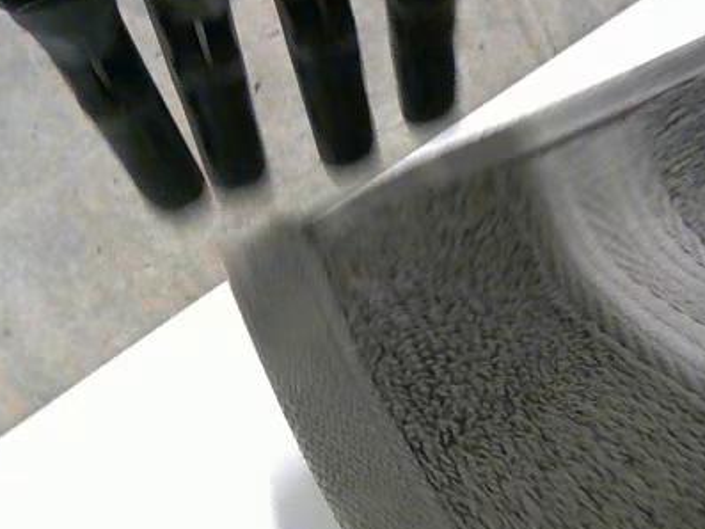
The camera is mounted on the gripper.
pixel 110,167 depth estimate	19.6 inches.
line length pixel 205,352 to pixel 263,55	8.5 inches.
pixel 118,407 camera distance	16.4 inches.
further back: pixel 166,476 or pixel 71,380	Pixel 71,380.
measured depth of pixel 102,292	20.1 inches.
pixel 205,352 depth from viewpoint	16.3 inches.
pixel 118,407 to pixel 71,380 straight line	4.6 inches.
